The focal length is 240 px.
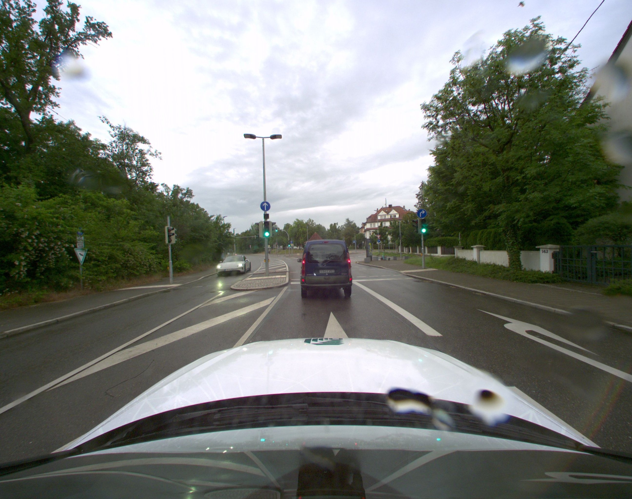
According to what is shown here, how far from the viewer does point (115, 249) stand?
522 inches

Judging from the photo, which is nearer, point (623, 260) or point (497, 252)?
point (623, 260)

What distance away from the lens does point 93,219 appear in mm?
12381

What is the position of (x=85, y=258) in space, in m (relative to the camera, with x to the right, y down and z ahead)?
(-11.33, 0.52, 11.42)

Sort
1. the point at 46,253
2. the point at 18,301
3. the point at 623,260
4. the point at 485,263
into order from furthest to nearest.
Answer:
the point at 485,263 > the point at 46,253 > the point at 18,301 > the point at 623,260

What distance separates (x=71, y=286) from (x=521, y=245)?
63.6 ft

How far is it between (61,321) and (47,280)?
225 inches

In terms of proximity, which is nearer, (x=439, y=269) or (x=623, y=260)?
(x=623, y=260)

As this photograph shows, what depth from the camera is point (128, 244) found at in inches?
521

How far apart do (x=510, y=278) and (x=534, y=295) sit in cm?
300

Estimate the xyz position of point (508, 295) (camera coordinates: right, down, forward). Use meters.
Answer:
(5.27, 1.32, 6.61)

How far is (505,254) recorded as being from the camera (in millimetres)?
10564

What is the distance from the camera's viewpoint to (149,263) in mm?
15570

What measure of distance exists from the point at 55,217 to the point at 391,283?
13429 millimetres

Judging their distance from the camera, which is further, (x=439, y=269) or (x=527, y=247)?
(x=439, y=269)

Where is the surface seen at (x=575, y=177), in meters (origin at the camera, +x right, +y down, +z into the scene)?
(7.43, -2.05, 6.90)

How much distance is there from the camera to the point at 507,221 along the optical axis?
8847mm

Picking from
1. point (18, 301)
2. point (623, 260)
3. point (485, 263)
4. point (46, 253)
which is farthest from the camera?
point (485, 263)

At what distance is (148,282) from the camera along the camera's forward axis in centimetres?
1513

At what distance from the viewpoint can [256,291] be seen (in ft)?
29.8

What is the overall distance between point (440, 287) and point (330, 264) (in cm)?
445

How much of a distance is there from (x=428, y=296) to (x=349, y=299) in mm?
2475

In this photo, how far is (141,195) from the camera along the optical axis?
24524mm
